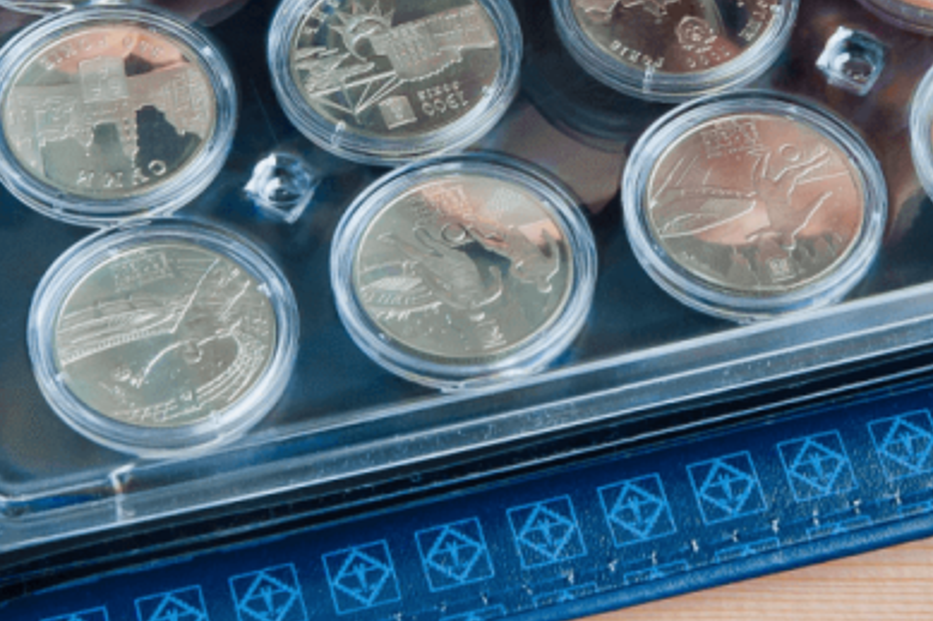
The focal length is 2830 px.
how wide the clear coin capsule lid at (464, 269) is?
1) 4.0 cm
2) 8.0 cm
1
Before I do anything, I need to know how wide the coin with figure engraving at (161, 336) is.
1) 2.1 cm
2) 4.0 cm
2
Kindly provide the distance between the coin with figure engraving at (161, 336) and the clear coin capsule lid at (464, 269).
1) 8.9 cm
2) 4.7 cm
2
